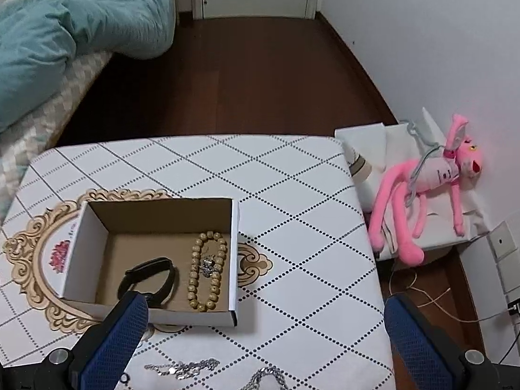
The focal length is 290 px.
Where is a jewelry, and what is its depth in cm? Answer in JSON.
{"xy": [208, 264], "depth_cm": 33.0}
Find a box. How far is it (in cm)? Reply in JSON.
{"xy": [116, 237], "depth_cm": 34.7}
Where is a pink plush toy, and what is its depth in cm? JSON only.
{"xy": [463, 160], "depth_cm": 63.0}
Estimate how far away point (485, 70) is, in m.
0.537
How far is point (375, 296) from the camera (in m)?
0.324
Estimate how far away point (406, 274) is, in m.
0.808
